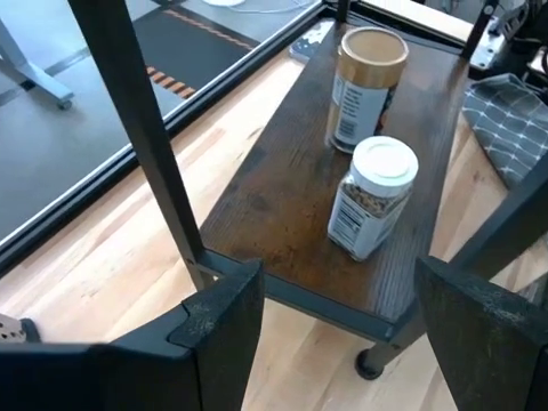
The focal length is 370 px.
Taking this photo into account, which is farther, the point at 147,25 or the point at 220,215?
the point at 147,25

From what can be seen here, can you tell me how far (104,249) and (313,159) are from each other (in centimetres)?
27.4

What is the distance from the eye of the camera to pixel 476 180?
0.52 meters

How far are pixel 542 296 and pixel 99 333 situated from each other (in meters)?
0.45

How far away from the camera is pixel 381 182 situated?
25.4 cm

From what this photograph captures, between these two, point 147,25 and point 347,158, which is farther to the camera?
point 147,25

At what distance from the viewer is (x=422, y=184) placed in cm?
37.1

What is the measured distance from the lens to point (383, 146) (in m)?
0.28

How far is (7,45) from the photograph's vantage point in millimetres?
1747

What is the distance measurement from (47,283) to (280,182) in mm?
292

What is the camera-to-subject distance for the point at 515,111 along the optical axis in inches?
23.24

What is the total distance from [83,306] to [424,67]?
51.1 cm

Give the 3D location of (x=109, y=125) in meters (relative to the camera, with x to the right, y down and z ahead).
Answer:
(-0.737, -0.361, 1.719)

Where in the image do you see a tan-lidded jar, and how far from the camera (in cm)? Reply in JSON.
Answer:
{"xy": [365, 85], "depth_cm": 32.7}

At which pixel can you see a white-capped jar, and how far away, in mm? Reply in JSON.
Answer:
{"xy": [375, 196], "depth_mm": 264}

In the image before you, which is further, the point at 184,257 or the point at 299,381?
the point at 299,381

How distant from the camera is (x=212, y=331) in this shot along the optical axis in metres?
0.07

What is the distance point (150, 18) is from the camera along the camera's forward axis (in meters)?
2.23

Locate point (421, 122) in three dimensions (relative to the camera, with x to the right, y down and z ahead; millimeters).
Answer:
(174, -97, 422)
